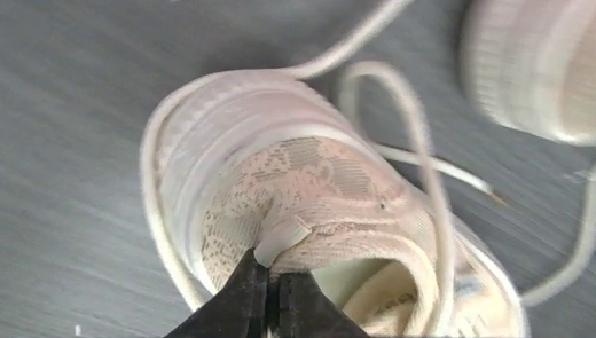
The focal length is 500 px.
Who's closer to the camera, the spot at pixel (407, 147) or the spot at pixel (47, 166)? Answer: the spot at pixel (47, 166)
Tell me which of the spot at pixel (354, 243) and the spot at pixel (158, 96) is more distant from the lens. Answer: the spot at pixel (158, 96)
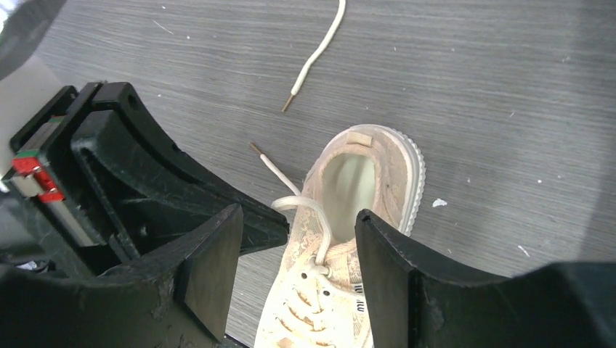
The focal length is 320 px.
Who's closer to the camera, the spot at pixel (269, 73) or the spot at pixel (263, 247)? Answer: the spot at pixel (263, 247)
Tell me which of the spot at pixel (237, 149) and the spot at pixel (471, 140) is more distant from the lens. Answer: the spot at pixel (237, 149)
